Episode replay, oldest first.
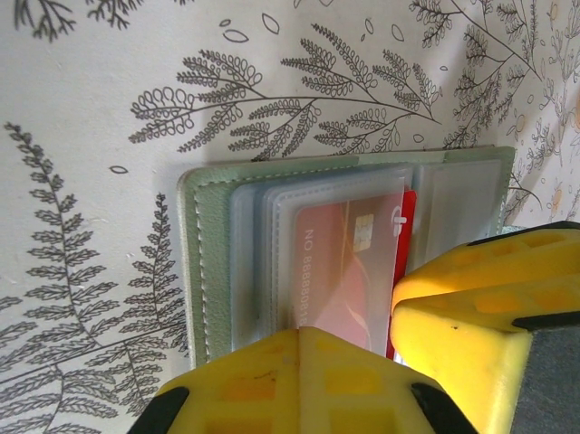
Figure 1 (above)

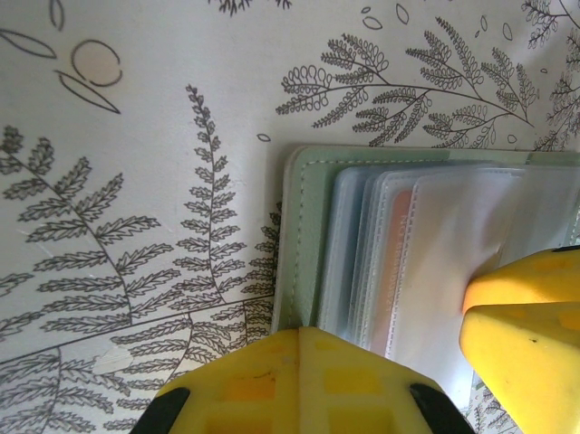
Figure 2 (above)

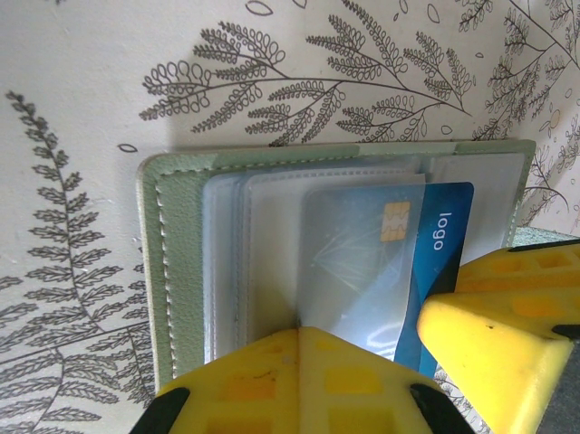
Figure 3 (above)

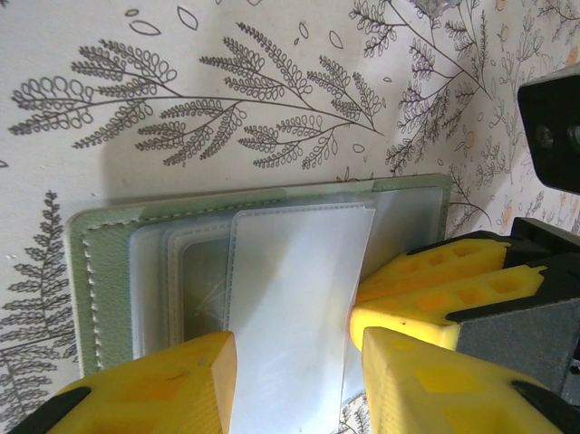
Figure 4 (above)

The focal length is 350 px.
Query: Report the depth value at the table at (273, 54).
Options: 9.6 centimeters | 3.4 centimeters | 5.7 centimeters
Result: 9.6 centimeters
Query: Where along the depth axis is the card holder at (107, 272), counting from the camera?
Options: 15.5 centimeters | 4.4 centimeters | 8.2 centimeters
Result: 8.2 centimeters
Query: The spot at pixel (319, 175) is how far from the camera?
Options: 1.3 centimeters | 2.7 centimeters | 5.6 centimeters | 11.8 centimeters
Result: 11.8 centimeters
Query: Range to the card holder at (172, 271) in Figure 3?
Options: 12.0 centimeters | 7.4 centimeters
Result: 7.4 centimeters
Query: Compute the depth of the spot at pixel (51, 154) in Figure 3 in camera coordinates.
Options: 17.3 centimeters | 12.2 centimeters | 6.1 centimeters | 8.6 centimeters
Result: 6.1 centimeters
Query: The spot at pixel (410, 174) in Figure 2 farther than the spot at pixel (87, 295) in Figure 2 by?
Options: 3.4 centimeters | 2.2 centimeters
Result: 2.2 centimeters
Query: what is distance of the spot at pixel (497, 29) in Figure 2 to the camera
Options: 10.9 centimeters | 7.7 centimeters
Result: 10.9 centimeters
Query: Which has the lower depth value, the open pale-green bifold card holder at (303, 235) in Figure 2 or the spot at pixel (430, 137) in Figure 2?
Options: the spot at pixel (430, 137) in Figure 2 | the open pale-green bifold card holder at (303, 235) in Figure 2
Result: the open pale-green bifold card holder at (303, 235) in Figure 2
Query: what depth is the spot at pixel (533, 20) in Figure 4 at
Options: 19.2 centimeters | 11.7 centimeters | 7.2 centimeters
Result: 19.2 centimeters
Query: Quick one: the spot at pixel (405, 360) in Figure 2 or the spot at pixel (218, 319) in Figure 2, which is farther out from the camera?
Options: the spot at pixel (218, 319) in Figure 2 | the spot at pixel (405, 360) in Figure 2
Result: the spot at pixel (405, 360) in Figure 2
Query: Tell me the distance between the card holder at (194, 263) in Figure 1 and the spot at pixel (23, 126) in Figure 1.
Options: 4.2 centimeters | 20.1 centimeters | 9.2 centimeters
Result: 4.2 centimeters
